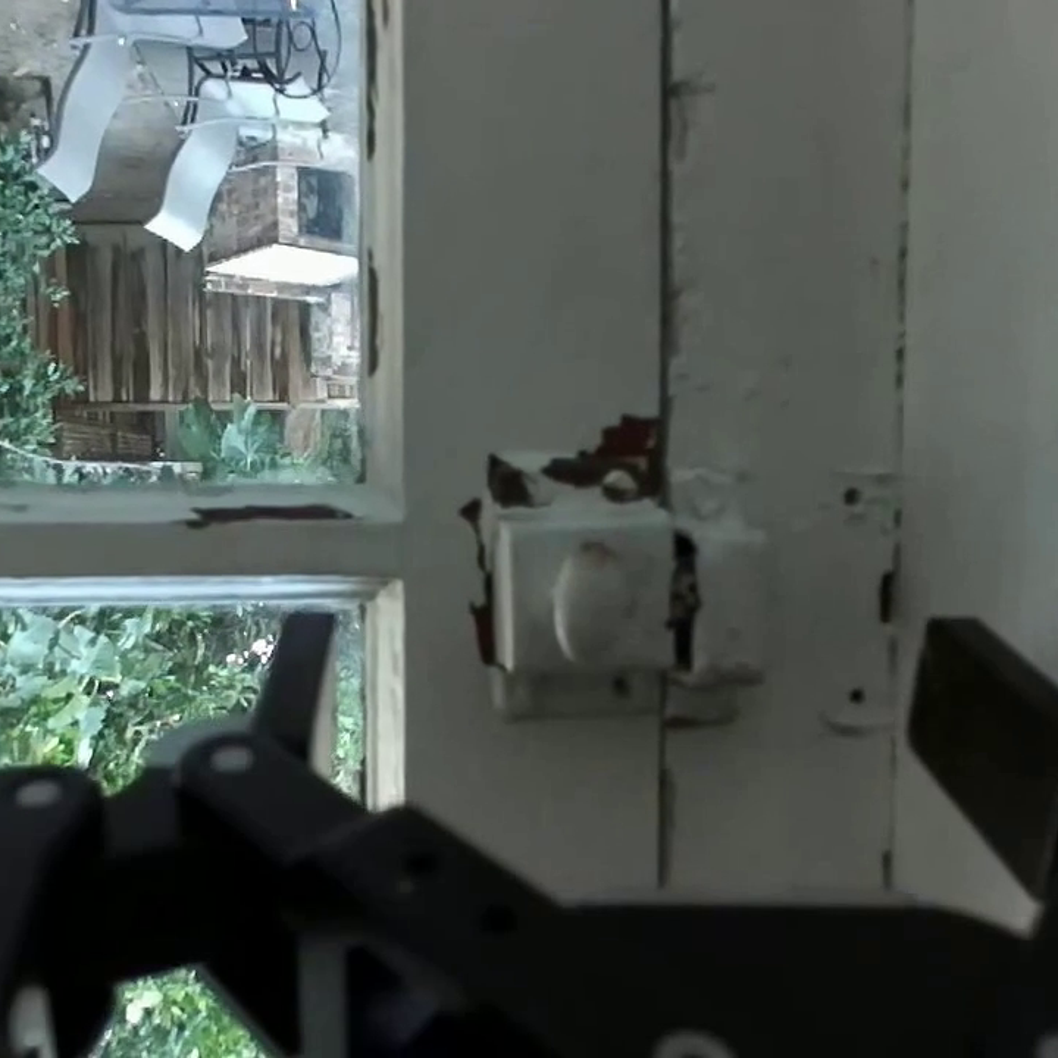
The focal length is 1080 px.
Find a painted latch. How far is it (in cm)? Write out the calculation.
Position in the image: (622, 612)
Edges: (606, 433), (634, 714)
Size in pixels = √((634 - 606)² + (714 - 433)²) = 282 px
True size ≈ 5.1 cm
Depth = focal length · true size / size in pixels = 1080 · 5.1 / 282 = 19.5 cm
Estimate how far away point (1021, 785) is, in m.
0.131
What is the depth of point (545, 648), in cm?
18.2
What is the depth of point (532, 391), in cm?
19.4
